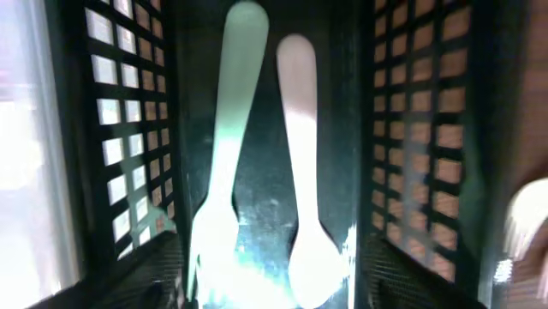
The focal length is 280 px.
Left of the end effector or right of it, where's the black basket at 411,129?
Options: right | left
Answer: right
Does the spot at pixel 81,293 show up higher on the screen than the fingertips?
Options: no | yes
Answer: no
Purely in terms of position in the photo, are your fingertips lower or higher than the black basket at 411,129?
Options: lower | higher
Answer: lower
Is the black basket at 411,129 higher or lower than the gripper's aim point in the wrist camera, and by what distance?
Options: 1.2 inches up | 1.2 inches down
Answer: 1.2 inches up
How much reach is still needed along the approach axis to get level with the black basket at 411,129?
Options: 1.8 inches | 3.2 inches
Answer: 1.8 inches
